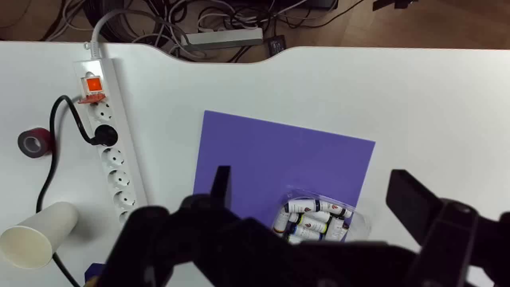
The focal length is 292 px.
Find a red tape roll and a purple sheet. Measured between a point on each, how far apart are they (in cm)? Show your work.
Red tape roll: at (33, 143), depth ≈ 52.8 cm
Purple sheet: at (271, 158), depth ≈ 56.1 cm
Difference across the image ≈ 43.1 cm
Depth difference = 56.1 − 52.8 = 3.3 cm
Straight-line distance = √(difference across the image² + depth difference²) = √(43.1² + 3.3²) = 43.2 cm
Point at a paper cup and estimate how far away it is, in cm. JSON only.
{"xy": [38, 235], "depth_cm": 49.1}
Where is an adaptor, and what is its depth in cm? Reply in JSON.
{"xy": [123, 146], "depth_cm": 51.8}
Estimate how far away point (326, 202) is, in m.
0.562
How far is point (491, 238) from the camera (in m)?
0.112
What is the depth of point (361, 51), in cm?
50.4
